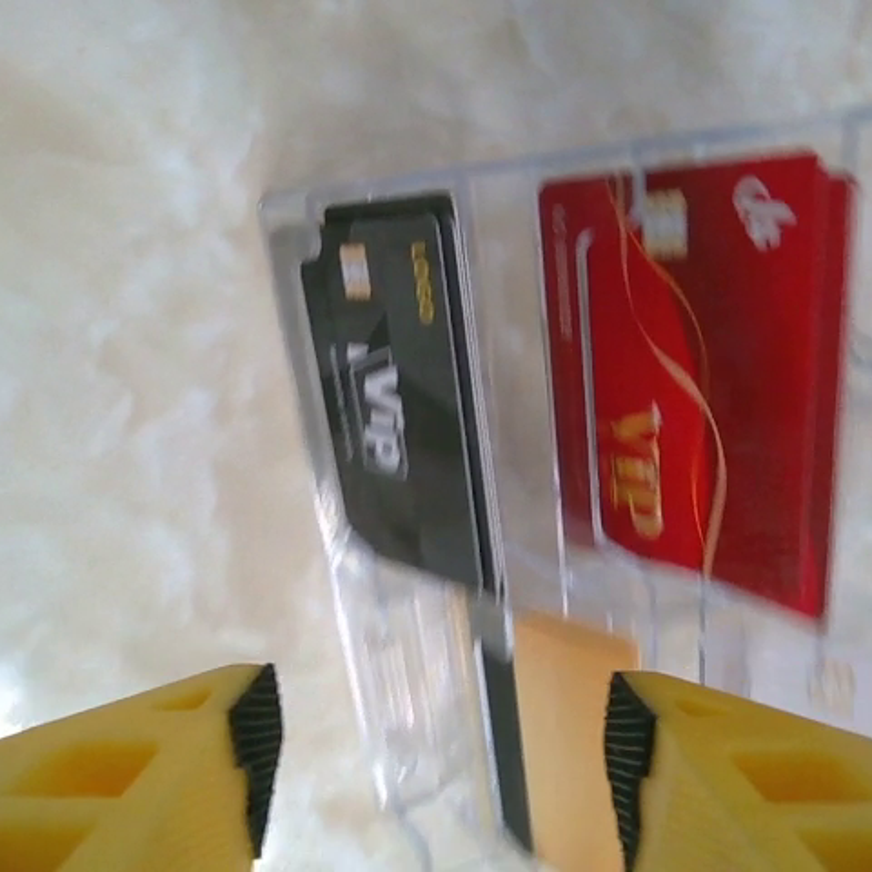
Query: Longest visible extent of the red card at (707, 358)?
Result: 8.2cm
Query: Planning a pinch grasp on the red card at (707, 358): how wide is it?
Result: 5.7cm
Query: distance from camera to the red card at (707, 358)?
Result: 13.5cm
